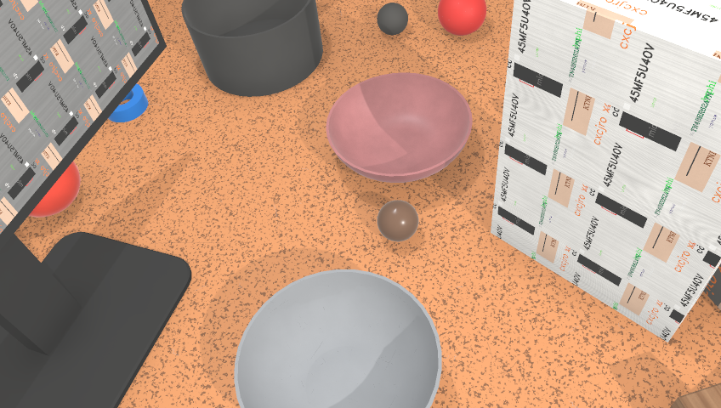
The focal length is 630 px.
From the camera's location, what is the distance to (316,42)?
82.4 cm

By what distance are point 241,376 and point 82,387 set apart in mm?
168

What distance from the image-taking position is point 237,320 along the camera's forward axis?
0.616 m

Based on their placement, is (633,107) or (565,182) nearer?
(633,107)

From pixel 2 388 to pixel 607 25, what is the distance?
1.959ft

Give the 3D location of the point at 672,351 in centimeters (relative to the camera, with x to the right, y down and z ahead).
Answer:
(27.4, 13.0, 55.2)

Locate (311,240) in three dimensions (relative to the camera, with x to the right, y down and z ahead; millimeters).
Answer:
(-52, 38, 667)

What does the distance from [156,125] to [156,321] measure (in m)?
0.295

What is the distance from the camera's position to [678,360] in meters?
0.546

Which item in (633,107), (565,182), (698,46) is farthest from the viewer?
(565,182)

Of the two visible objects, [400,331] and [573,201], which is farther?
[400,331]

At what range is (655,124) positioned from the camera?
0.416 meters

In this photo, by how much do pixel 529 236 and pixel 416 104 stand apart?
0.235 m

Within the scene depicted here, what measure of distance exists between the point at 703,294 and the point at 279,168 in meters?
0.459

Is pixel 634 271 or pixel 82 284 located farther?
pixel 82 284

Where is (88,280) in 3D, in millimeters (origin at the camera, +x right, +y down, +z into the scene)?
(-282, 80, 652)

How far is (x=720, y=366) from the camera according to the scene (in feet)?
1.769

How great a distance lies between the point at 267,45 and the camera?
75.9cm

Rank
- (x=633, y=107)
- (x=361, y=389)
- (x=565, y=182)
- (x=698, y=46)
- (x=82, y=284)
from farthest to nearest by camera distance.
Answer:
(x=82, y=284) → (x=361, y=389) → (x=565, y=182) → (x=633, y=107) → (x=698, y=46)

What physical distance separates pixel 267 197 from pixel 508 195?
274 mm

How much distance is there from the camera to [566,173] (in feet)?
1.668

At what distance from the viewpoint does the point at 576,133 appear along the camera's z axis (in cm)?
47.2

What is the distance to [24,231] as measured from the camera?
71.6cm
